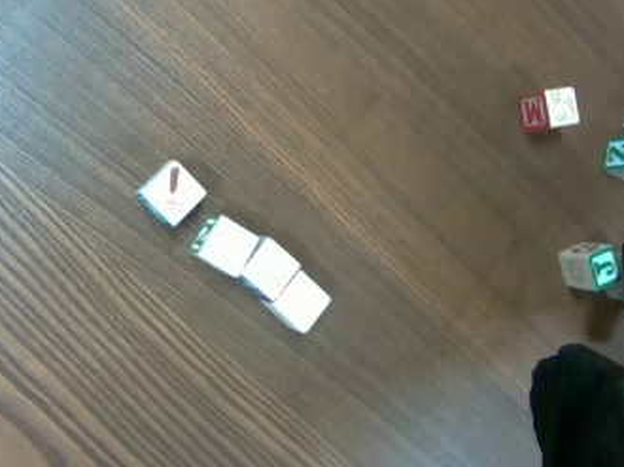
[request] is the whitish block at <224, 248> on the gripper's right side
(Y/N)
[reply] N.
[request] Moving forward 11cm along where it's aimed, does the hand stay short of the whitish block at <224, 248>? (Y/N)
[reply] Y.
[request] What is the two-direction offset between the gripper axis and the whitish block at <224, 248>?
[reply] 2.3cm to the left, then 15.0cm down.
